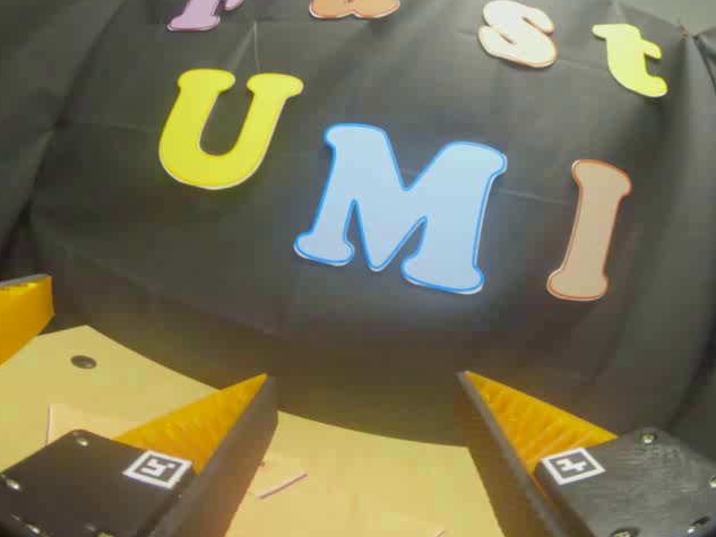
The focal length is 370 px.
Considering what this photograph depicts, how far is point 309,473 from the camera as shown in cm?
46.6

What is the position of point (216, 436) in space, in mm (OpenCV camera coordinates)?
(-44, 62, 97)

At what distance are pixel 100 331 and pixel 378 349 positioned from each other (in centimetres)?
61.7

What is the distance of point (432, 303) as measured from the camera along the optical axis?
0.599 m

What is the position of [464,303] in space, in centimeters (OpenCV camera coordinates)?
(17.9, 7.1, 59.4)

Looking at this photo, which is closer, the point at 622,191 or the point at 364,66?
the point at 622,191

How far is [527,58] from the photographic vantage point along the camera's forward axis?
56.8cm

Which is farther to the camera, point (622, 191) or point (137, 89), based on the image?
point (137, 89)

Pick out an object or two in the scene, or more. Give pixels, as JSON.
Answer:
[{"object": "wooden table", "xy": [13, 417]}]

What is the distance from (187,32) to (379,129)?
61.1 cm

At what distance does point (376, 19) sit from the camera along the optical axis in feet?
2.016

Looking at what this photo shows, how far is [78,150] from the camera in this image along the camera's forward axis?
0.654 metres

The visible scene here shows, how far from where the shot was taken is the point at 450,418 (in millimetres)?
606

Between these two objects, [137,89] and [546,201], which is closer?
[546,201]

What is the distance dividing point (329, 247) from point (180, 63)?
24.49 inches

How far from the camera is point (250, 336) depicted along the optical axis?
62.7cm

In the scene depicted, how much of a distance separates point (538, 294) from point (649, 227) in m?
0.297

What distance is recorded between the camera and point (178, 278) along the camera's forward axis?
0.640 metres
